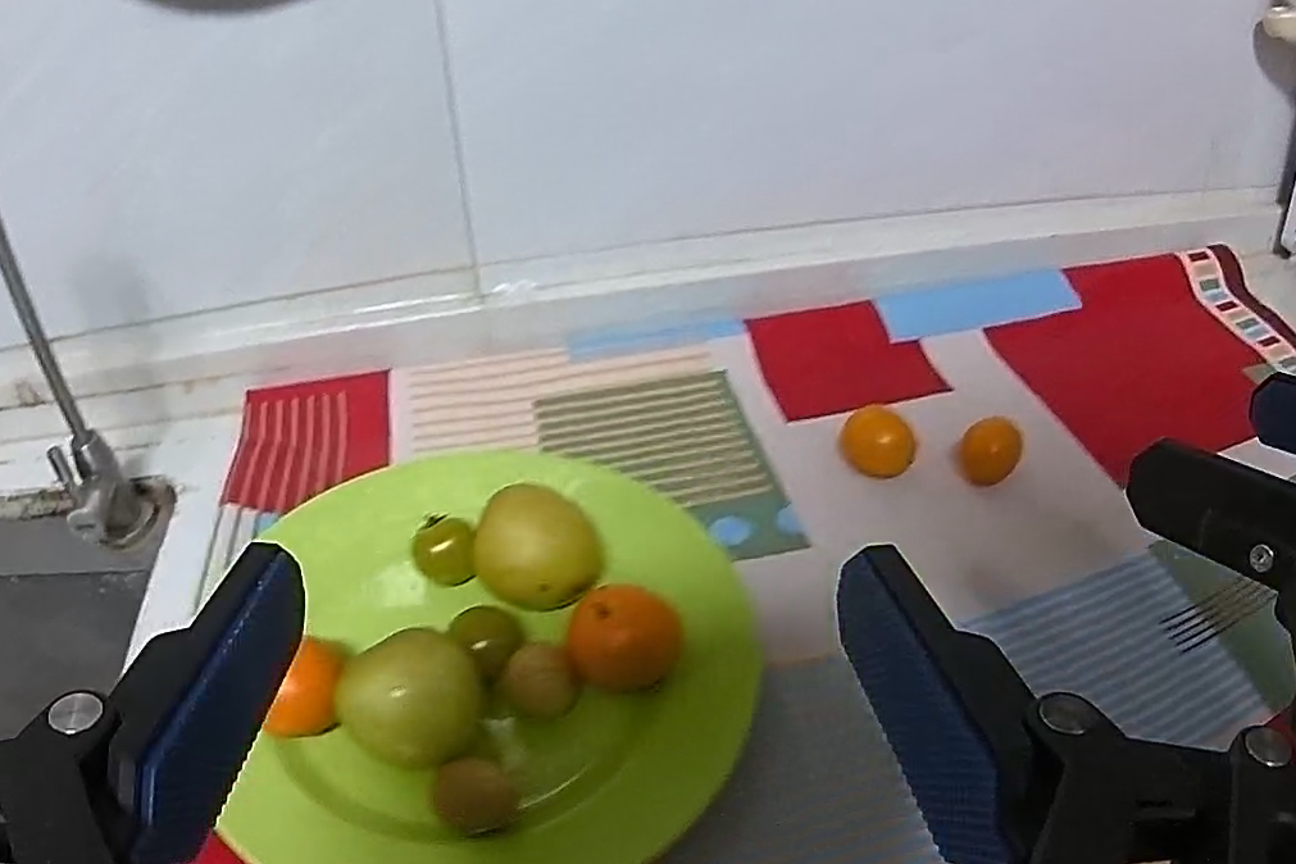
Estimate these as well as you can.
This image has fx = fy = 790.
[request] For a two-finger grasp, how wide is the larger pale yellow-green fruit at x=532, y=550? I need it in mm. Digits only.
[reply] 49
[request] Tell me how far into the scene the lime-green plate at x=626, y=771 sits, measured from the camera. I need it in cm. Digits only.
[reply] 23.3
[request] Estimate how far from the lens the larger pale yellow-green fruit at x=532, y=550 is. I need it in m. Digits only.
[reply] 0.284
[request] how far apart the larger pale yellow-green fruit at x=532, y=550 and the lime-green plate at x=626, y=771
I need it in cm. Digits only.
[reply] 8.8
